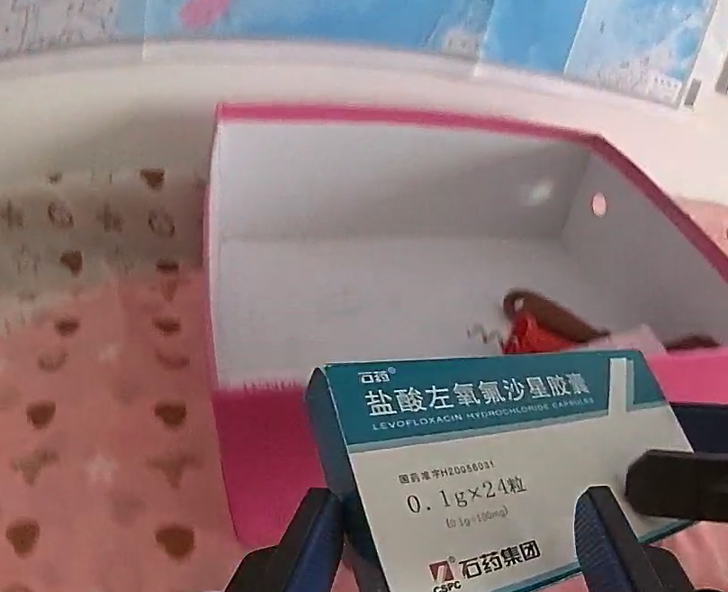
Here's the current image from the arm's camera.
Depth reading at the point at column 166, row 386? 29.8 cm
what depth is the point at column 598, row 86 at 41.3 cm
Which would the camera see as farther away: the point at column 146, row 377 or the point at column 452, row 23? the point at column 452, row 23
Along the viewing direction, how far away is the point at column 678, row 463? 12.0 cm
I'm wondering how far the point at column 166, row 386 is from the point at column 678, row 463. 26.3 cm
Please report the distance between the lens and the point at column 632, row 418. 15.0 cm
